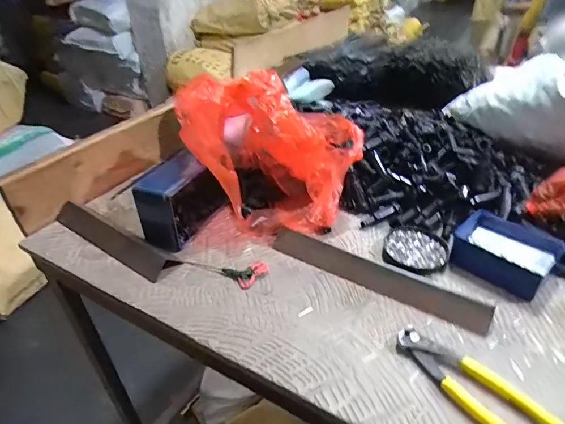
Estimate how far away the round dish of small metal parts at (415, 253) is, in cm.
54.7
